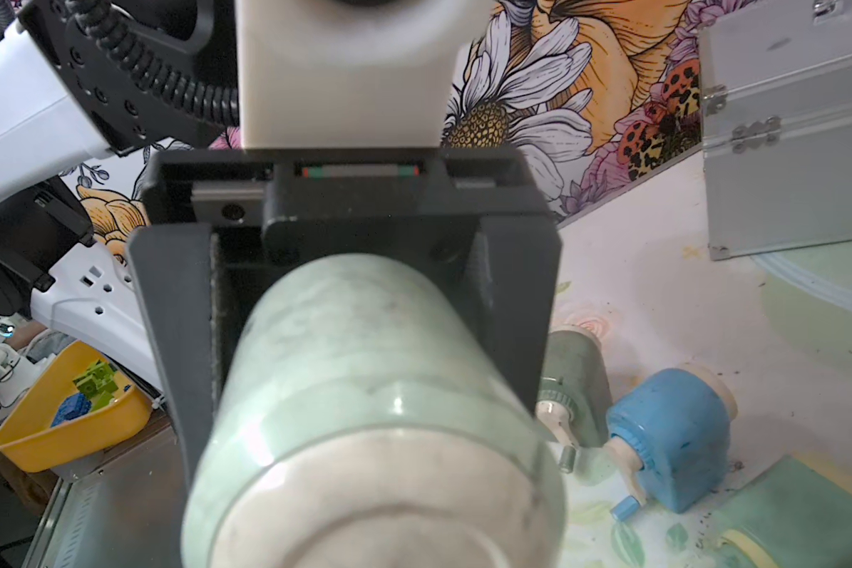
Q1. Ignore everything else; how wide is the blue sharpener? Answer in a sentence.
A1. In reality, the blue sharpener is 6.5cm wide.

Q2. How far off is the blue sharpener from whoever took this picture? Answer in a sentence.
A2. Seen from the camera, the blue sharpener lies at a depth of 31.6cm.

